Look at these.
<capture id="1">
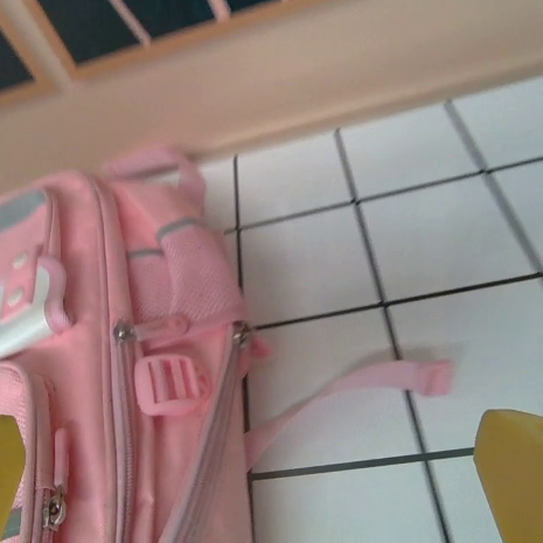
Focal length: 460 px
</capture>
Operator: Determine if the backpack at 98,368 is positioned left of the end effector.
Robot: Yes.
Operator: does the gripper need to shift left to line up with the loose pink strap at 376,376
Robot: No.
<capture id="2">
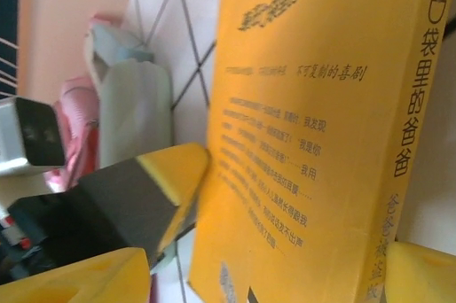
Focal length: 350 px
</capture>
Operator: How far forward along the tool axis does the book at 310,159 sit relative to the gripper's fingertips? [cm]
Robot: 3.8 cm from the fingertips.
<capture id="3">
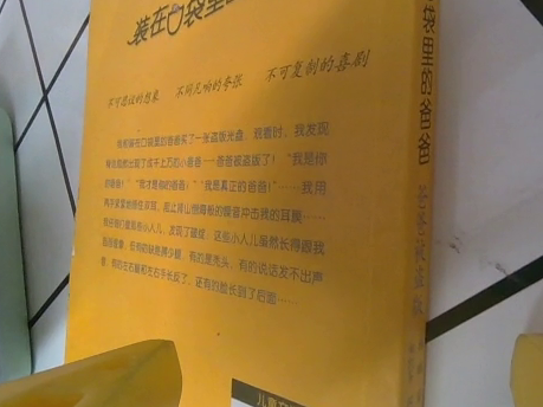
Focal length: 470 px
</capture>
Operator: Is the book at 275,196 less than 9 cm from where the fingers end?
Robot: Yes.
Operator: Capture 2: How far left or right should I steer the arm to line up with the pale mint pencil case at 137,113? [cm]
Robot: That's 9.2 cm to the left.
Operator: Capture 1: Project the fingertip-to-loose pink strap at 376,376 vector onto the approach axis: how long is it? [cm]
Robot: 15.6 cm in the pointing direction.
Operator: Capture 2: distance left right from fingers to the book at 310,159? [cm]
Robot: That's 1.7 cm to the right.
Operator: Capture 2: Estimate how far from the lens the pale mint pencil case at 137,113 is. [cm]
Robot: Roughly 26.3 cm from the viewpoint.
